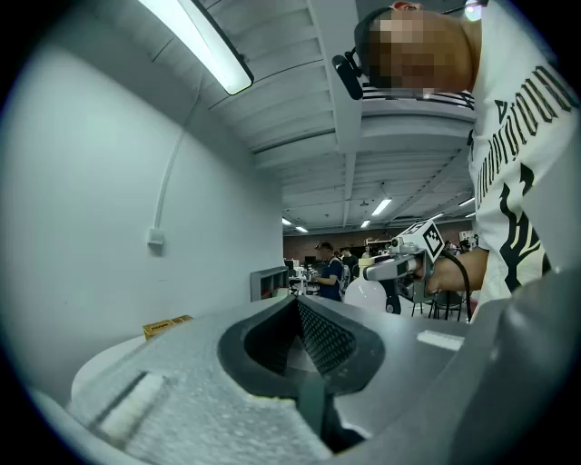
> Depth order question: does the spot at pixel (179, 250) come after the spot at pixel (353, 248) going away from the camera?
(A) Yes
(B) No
(B) No
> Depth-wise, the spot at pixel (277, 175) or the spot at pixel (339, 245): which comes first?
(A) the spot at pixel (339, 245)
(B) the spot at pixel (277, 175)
(B) the spot at pixel (277, 175)
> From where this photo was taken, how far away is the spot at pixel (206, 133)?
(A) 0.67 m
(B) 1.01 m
(B) 1.01 m
